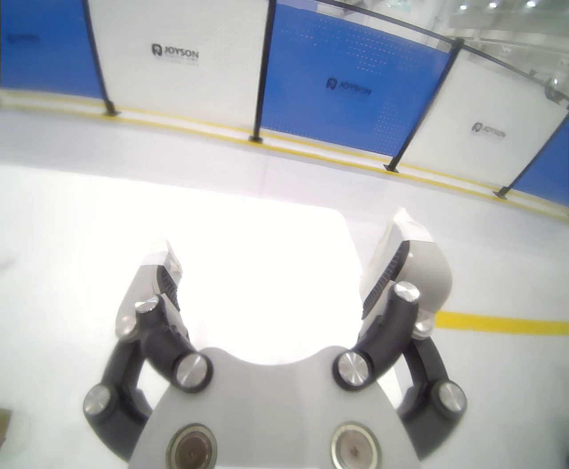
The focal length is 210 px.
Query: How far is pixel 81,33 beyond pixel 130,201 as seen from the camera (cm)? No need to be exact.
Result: 45 cm
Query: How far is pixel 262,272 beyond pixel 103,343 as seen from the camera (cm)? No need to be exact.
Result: 10 cm
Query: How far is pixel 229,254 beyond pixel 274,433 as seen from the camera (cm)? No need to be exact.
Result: 30 cm
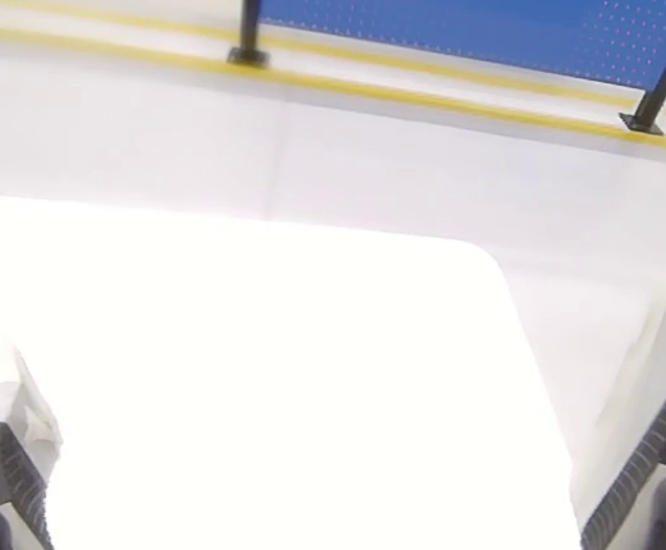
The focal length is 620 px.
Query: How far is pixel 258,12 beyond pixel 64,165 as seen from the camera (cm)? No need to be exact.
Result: 46 cm
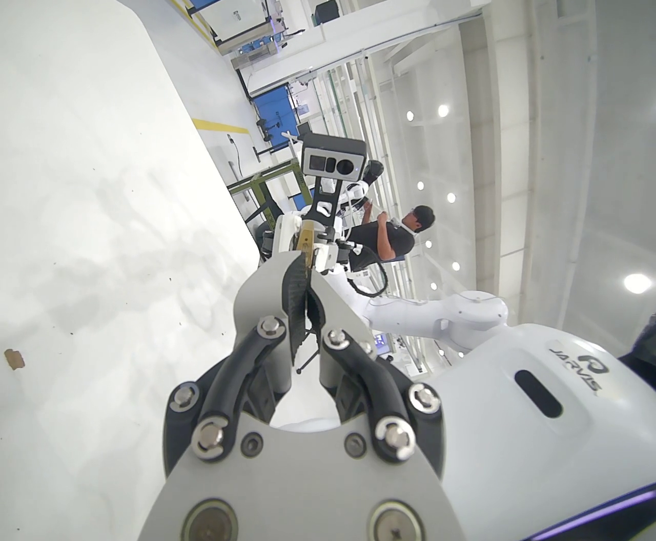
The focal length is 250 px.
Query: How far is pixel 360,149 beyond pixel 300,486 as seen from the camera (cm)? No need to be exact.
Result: 19 cm
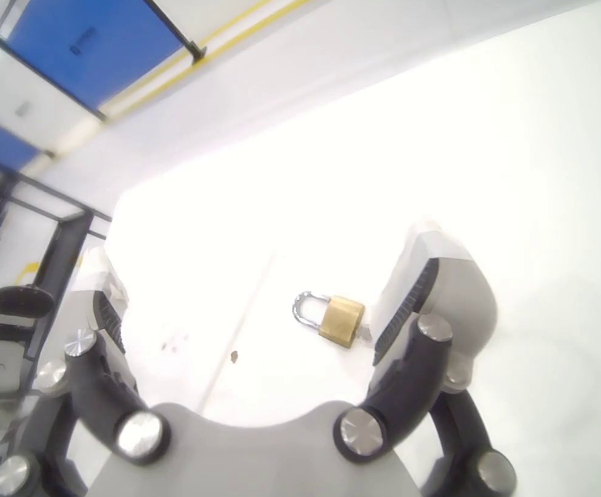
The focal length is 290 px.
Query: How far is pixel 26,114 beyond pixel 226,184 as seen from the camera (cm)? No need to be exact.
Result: 221 cm
